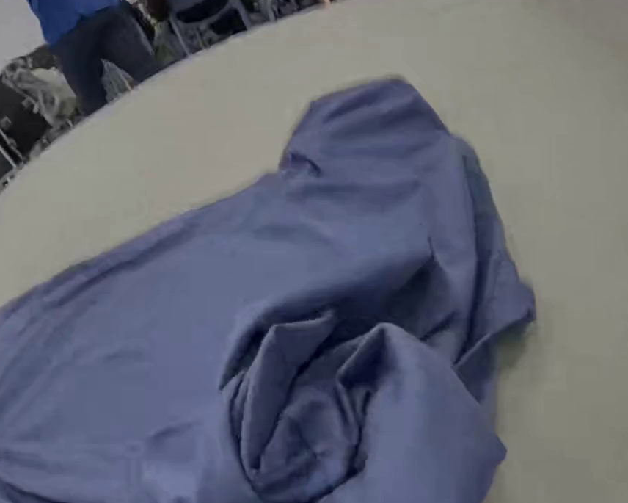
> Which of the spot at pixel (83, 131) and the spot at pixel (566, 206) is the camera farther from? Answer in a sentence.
In terms of distance to the camera, between the spot at pixel (83, 131) and the spot at pixel (566, 206) the larger belongs to the spot at pixel (83, 131).
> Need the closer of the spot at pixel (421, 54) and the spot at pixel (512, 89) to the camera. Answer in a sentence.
The spot at pixel (421, 54) and the spot at pixel (512, 89) differ in depth, and the closer of them is the spot at pixel (512, 89).
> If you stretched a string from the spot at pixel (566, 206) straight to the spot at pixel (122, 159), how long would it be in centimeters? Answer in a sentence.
The distance from the spot at pixel (566, 206) to the spot at pixel (122, 159) is 70.1 cm.
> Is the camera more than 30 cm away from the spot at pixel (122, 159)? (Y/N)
Y
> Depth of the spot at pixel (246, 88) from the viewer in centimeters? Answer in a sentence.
The spot at pixel (246, 88) appears at a camera distance of 69.4 cm.
